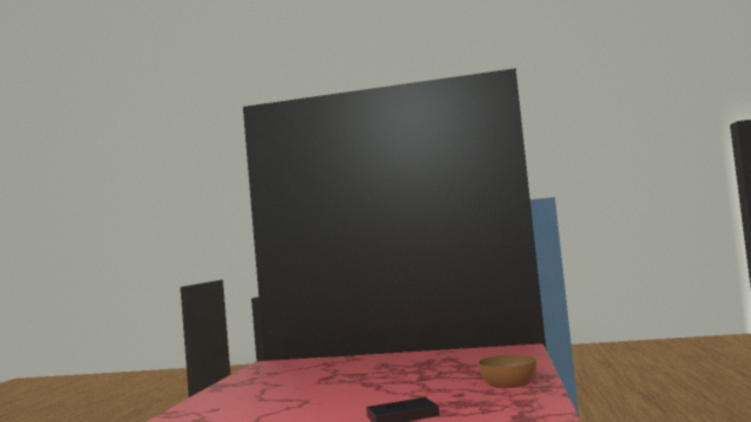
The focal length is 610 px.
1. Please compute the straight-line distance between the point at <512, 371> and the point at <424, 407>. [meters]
0.16 m
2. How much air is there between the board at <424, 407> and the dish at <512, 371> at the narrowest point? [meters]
0.11 m
